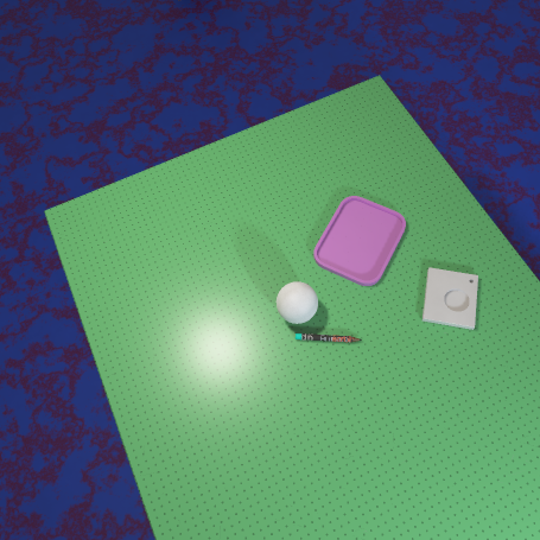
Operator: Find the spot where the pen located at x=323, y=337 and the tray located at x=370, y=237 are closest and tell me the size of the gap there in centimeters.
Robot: 8.4
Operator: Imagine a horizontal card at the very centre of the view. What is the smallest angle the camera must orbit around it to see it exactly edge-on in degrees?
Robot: 63
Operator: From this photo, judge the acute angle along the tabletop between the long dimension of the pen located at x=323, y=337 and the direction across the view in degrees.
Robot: 5
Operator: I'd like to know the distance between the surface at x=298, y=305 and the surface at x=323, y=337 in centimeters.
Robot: 6.6
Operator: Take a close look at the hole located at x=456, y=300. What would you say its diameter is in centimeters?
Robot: 3.7
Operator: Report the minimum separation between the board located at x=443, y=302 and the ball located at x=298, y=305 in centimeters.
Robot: 15.3
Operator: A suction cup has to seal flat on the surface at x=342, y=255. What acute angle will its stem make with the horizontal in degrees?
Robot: 90
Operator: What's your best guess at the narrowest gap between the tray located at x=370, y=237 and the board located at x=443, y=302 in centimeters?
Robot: 5.8
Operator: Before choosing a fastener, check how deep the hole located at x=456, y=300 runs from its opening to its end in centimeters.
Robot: 0.5
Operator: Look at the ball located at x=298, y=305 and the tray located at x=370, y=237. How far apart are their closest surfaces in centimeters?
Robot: 5.2
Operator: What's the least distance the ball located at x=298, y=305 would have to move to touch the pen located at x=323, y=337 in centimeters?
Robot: 1.5
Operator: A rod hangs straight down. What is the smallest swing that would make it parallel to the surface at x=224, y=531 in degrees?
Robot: 90
